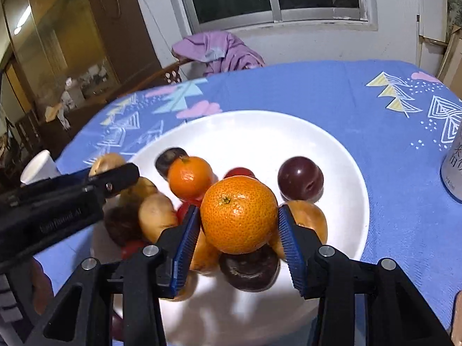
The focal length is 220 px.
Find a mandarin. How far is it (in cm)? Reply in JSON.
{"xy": [239, 208], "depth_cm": 10.8}
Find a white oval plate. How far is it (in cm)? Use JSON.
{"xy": [220, 318], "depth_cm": 12.2}
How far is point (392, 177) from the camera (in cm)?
18.6
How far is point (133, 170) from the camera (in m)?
0.165
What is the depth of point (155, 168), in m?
0.253
